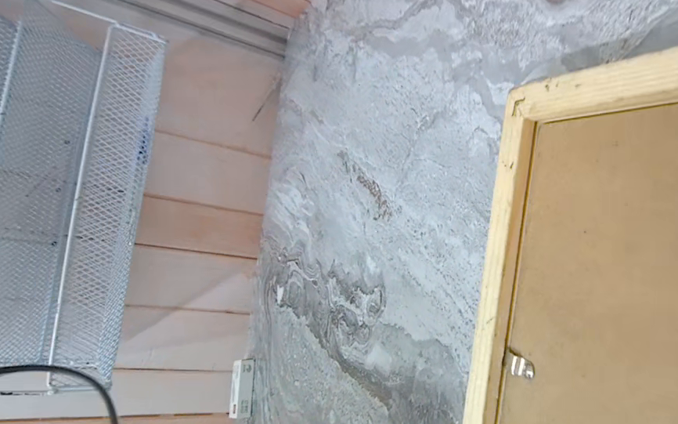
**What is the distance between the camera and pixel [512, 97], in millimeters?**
The scene depth at pixel [512, 97] is 239mm.

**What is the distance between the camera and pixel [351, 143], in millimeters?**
The scene depth at pixel [351, 143] is 452mm.

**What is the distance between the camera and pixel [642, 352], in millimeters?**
The scene depth at pixel [642, 352] is 166mm.

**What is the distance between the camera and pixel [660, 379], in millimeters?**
The scene depth at pixel [660, 379] is 158mm.

